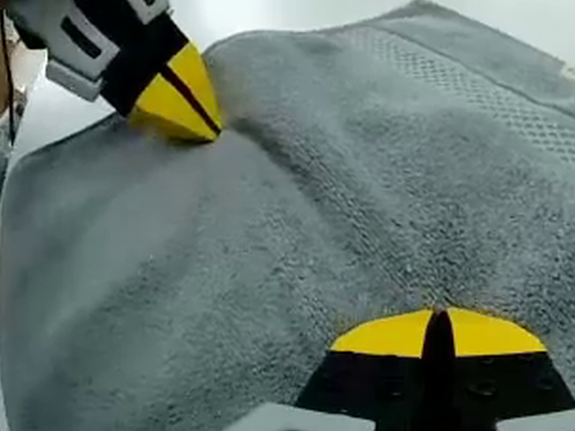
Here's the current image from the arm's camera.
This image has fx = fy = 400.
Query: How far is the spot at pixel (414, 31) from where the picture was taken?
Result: 243 mm
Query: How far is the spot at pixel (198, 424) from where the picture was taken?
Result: 117 mm
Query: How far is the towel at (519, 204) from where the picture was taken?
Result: 128 mm
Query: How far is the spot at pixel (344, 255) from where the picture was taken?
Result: 137 mm
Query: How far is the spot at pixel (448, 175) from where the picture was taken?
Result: 144 mm
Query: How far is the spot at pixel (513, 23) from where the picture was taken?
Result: 248 mm
